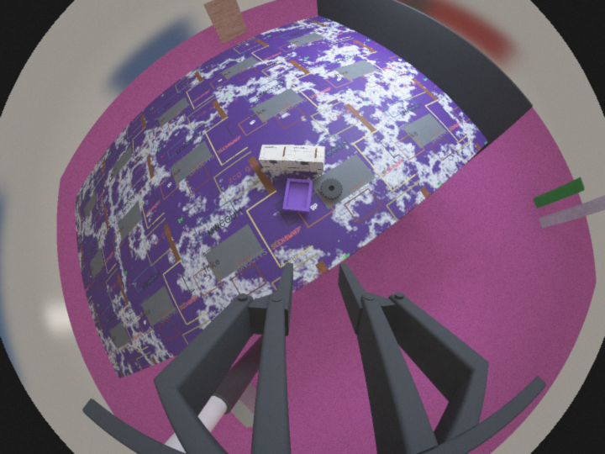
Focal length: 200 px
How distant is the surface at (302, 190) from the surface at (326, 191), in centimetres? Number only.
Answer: 5.8
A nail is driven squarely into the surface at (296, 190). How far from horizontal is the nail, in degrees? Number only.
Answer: 90
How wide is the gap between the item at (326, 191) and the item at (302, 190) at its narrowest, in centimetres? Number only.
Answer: 1.9
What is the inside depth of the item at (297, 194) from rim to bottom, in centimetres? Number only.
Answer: 1.1
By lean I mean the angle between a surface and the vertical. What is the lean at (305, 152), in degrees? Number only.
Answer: 90
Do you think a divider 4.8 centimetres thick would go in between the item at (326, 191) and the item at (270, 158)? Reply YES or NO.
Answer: NO.
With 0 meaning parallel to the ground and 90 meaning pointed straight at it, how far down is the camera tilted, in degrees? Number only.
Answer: 79
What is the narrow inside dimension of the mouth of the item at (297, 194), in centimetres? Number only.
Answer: 4.7
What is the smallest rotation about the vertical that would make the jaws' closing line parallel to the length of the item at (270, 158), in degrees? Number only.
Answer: 6
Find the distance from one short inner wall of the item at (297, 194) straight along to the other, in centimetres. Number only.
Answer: 6.2
